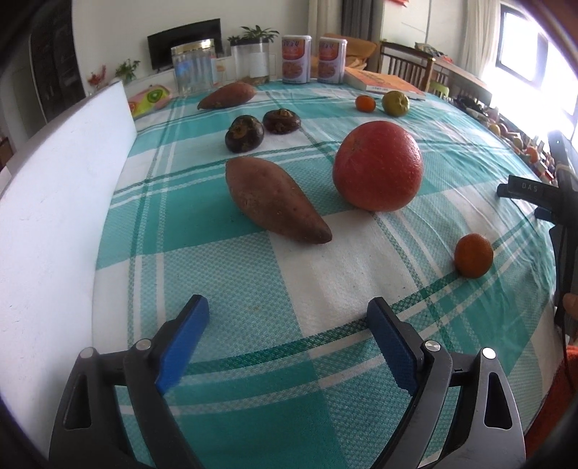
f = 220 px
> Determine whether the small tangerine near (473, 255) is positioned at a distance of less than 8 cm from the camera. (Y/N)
N
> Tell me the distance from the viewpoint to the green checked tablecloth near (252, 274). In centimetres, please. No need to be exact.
13 cm
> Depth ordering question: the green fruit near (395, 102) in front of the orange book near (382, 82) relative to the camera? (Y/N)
Y
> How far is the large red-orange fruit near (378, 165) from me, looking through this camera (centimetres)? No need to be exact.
12 cm
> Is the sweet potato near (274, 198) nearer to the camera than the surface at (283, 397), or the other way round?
the surface at (283, 397)
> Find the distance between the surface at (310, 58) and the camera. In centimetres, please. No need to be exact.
36 cm
